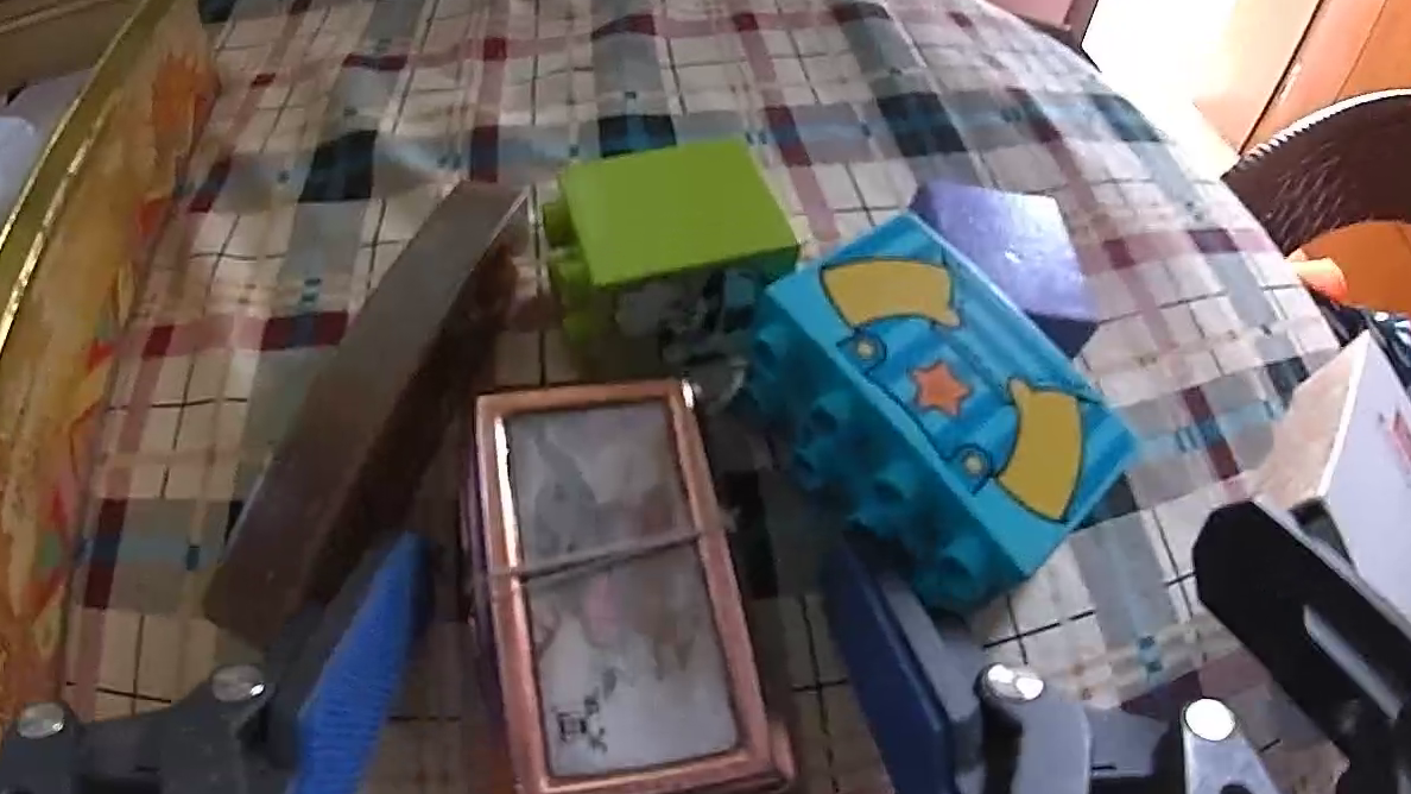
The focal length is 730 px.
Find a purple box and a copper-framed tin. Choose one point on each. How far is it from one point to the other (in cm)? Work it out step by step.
Purple box: at (1012, 240), depth ≈ 14.3 cm
Copper-framed tin: at (609, 599), depth ≈ 10.4 cm
Difference across the image ≈ 10.7 cm
Depth difference = 14.3 - 10.4 = 3.9 cm
Straight-line distance = √(difference across the image² + depth difference²) = √(10.7² + 3.9²) = 11.4 cm
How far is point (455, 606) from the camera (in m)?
0.119
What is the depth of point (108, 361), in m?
0.143
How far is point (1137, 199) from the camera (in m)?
0.170
